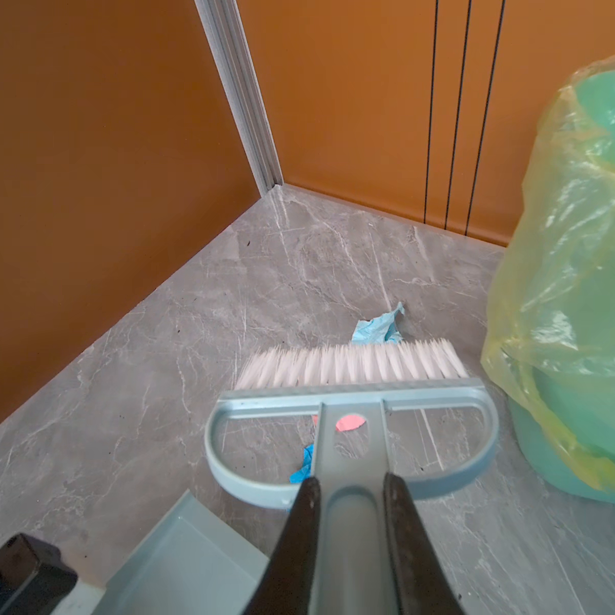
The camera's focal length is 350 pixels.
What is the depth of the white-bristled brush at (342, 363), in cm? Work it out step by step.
Actual span ≈ 8.3 cm
Endpoints: (242, 369), (458, 358)
Span in pixels = √((458 - 242)² + (369 - 358)²) = 216 px
Depth = focal length · actual span / span in pixels = 350 · 8.3 / 216 = 13.4 cm
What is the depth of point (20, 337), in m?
0.46
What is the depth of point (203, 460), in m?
0.37
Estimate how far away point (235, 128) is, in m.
0.63
